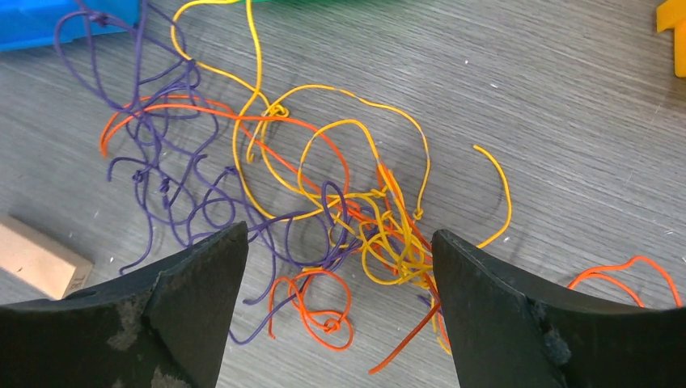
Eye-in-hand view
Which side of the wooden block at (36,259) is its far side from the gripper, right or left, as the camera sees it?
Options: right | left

left

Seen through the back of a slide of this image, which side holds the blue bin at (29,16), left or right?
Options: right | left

right

